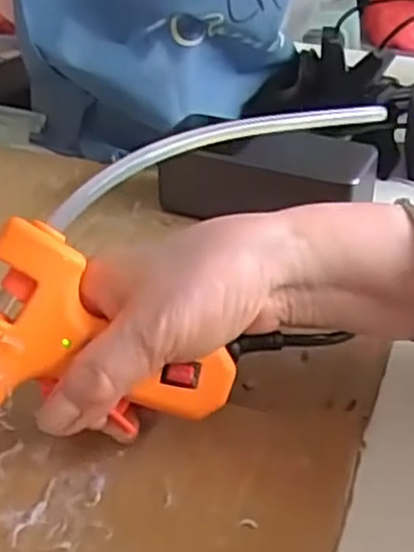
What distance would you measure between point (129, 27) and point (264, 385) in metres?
0.278

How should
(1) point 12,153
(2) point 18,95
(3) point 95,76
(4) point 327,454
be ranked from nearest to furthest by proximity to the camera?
(4) point 327,454 → (3) point 95,76 → (1) point 12,153 → (2) point 18,95

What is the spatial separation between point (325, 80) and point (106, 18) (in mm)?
182

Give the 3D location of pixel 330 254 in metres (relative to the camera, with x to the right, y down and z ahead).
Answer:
(0.050, -0.009, 0.301)

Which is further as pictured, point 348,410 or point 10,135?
point 10,135

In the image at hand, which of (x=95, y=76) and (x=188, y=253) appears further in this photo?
(x=95, y=76)

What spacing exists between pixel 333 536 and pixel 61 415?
11.4 centimetres

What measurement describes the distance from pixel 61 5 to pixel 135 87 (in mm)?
73

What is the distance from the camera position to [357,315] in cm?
32.1

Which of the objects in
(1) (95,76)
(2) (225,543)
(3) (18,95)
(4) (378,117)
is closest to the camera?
(2) (225,543)

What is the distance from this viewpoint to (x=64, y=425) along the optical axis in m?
0.287

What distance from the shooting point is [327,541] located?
0.960 ft

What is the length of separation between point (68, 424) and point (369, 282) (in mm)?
132

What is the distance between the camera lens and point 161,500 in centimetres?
30.5

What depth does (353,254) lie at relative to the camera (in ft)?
0.991

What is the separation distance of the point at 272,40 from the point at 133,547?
372mm

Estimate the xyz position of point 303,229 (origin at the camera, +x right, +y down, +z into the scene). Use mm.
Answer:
(38, -19, 297)

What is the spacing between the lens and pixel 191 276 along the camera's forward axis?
0.940 feet

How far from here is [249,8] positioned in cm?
49.7

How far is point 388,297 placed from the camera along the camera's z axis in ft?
1.029

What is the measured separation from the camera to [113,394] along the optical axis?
0.285m

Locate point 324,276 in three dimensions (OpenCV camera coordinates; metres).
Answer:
(0.048, 0.000, 0.306)
